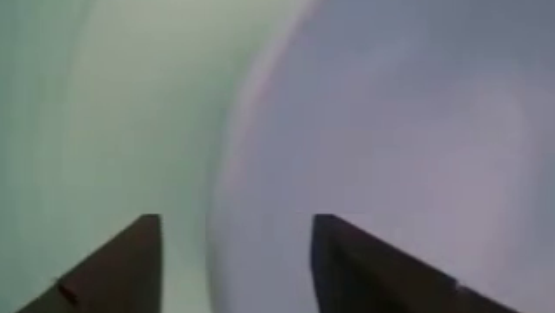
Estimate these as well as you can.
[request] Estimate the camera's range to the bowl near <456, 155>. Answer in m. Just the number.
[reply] 0.159
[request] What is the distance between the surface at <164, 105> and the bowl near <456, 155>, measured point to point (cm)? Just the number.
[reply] 8.2
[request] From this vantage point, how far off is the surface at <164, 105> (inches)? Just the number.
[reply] 6.6
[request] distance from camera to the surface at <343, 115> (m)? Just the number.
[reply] 0.156
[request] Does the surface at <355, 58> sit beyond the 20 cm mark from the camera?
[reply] no
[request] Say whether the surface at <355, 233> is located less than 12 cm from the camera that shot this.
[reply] yes
